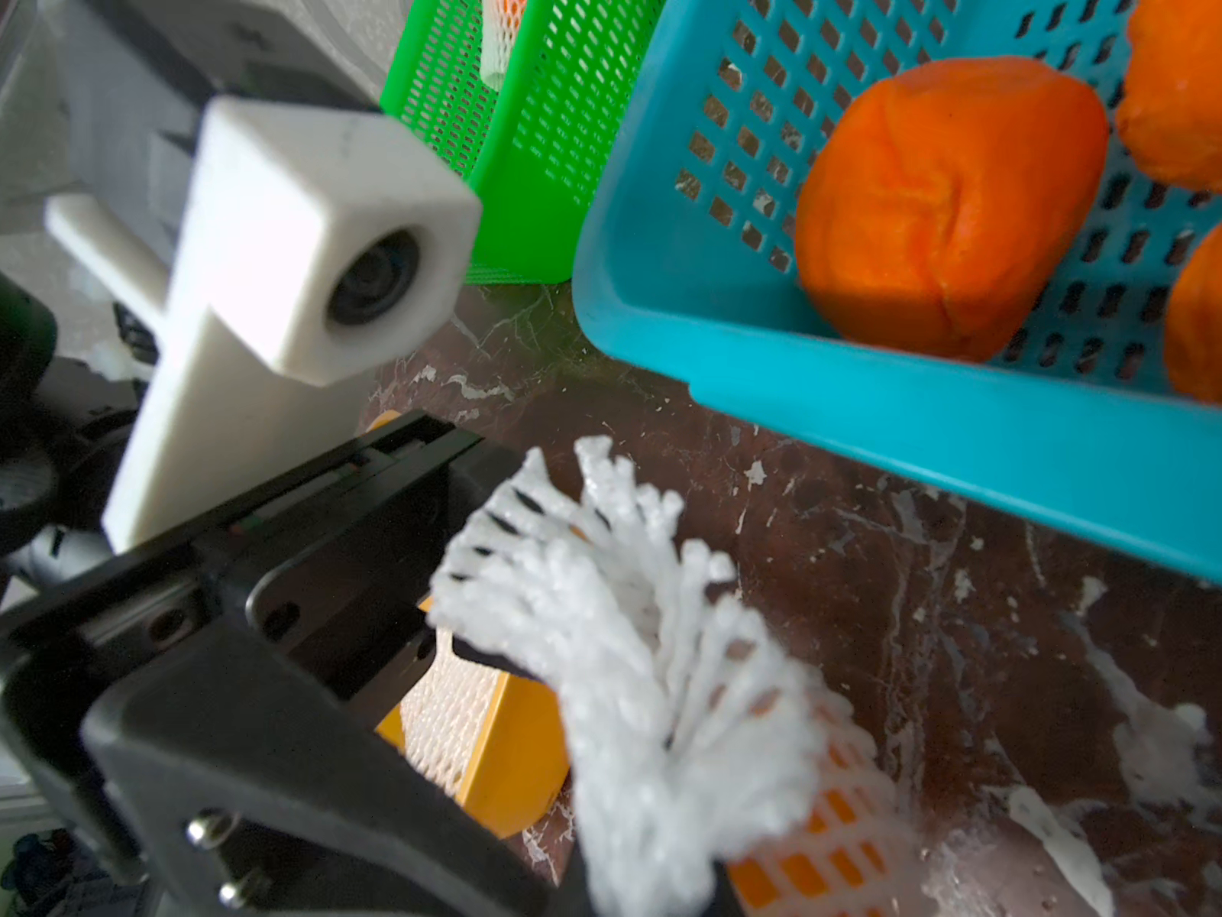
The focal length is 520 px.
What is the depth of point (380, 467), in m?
0.127
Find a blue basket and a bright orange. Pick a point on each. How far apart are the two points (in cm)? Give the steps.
Blue basket: at (1060, 434), depth ~ 6.3 cm
Bright orange: at (953, 179), depth ~ 11.7 cm
Offset in the image plane ~ 6.0 cm
Depth offset = 11.7 - 6.3 = 5.4 cm
Straight-line distance = sqrt(offset in the image plane**2 + depth offset**2) = sqrt(6.0**2 + 5.4**2) = 8.1 cm
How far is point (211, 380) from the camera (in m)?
0.083
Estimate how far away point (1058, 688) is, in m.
0.135
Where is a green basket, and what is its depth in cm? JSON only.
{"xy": [525, 141], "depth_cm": 26.4}
